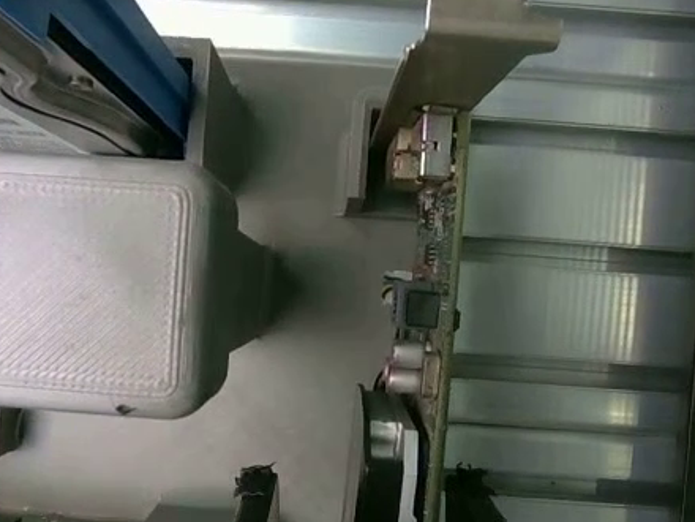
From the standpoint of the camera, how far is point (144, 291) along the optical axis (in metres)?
0.07

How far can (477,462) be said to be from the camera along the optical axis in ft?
0.68

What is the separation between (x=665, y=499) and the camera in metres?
0.21

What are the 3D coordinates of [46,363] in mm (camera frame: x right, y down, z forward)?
(-32, 11, 65)

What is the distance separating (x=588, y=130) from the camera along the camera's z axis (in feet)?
0.70

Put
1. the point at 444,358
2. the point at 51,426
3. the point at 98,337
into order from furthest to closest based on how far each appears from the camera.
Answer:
1. the point at 51,426
2. the point at 444,358
3. the point at 98,337

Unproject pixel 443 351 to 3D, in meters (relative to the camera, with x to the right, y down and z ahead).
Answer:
(0.020, 0.019, 0.129)

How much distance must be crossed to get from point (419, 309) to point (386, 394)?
0.03m

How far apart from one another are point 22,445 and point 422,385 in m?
0.15

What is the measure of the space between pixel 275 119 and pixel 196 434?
10.8 cm

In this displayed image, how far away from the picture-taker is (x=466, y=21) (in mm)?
88

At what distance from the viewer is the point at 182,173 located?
0.225 feet

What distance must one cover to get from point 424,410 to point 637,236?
4.70 inches

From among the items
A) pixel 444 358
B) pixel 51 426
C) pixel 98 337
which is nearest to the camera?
pixel 98 337

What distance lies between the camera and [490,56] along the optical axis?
0.10 metres

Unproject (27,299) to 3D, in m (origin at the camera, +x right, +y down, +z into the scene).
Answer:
(-0.034, 0.004, 0.066)

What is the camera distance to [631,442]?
0.21 meters

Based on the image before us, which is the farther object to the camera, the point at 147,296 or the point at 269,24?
the point at 269,24

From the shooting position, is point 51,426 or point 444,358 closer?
point 444,358

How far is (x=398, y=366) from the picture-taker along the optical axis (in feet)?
0.46

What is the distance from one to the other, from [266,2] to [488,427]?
0.534ft

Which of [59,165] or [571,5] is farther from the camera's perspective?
[571,5]

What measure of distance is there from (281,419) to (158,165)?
150 mm
